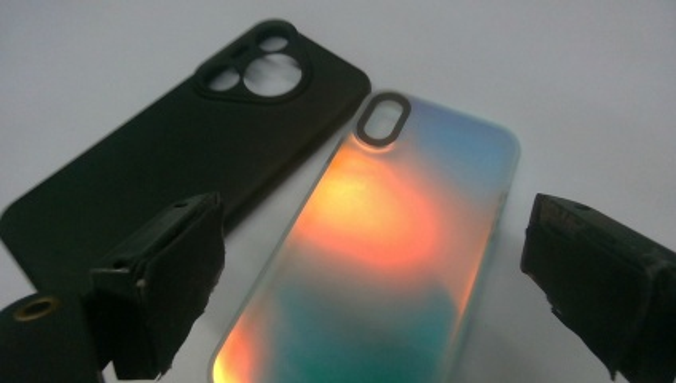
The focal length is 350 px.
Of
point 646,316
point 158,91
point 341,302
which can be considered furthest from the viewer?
point 158,91

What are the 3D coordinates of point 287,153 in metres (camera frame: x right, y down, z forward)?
(-0.021, -0.016, 0.149)

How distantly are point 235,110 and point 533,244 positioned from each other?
13.2cm

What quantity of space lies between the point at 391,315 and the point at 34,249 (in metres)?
0.140

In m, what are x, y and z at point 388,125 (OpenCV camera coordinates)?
(0.025, -0.032, 0.165)

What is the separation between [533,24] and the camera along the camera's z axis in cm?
19.6

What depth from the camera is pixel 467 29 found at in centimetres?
19.6

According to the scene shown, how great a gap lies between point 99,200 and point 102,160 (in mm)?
20

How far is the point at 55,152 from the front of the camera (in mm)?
167

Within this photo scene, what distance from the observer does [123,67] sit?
0.191m

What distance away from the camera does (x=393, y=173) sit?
0.501 feet

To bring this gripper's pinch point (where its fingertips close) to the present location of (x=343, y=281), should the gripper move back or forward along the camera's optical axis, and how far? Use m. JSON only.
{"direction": "forward", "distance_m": 0.022}

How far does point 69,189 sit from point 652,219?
0.245 meters

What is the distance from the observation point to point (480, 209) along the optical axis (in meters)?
0.146

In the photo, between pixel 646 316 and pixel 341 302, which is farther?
pixel 341 302

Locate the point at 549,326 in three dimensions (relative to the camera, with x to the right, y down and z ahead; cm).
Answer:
(7.7, 4.9, 12.5)

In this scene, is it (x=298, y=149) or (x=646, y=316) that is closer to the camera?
(x=646, y=316)

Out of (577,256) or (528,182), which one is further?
(528,182)

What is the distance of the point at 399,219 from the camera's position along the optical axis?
0.471ft

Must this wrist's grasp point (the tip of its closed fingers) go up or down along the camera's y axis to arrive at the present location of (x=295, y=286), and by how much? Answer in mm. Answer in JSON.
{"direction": "down", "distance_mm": 28}

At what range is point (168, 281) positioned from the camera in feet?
0.215

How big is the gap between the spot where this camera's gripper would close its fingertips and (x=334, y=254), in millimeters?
33

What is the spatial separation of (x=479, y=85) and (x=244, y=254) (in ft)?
0.464

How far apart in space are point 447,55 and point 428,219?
0.325ft

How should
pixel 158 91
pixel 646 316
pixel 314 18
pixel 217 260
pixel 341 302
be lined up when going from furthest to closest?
pixel 314 18, pixel 158 91, pixel 341 302, pixel 217 260, pixel 646 316

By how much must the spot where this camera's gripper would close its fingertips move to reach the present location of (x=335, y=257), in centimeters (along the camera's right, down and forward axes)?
(-0.9, 1.8, 2.6)

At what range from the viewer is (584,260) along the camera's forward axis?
7.1 cm
